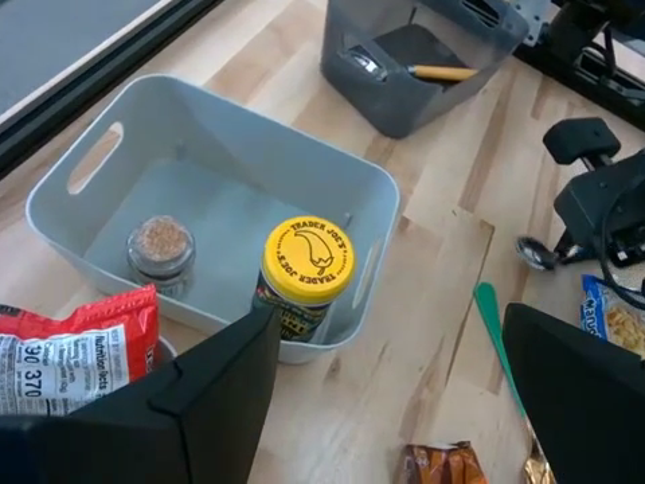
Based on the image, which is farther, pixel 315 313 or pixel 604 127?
pixel 604 127

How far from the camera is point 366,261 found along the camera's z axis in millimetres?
318

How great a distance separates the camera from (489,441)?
1.036 feet

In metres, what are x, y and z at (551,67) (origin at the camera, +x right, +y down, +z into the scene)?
(0.300, -0.228, 0.549)

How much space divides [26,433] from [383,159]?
40.5 centimetres

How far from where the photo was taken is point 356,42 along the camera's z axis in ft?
1.28

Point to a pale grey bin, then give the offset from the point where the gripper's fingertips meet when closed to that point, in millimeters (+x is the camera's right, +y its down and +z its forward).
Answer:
(229, 148), offset (-89, -91, 231)

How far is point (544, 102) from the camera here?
0.53 metres

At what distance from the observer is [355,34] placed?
1.264 ft

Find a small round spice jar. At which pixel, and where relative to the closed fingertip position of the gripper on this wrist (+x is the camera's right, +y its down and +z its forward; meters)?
(161, 248), offset (-0.113, -0.016, 0.159)

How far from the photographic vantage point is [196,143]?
34.5cm

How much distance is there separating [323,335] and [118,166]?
0.19 meters

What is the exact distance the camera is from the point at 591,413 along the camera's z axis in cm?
7.0

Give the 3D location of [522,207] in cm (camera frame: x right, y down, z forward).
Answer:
(20.5, -3.5, 43.4)

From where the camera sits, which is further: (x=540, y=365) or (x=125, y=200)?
(x=125, y=200)

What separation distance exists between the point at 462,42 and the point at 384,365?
0.40 meters

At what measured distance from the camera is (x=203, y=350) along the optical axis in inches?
3.19

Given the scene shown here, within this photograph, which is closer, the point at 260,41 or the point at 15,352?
the point at 15,352

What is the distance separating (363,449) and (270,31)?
414 millimetres
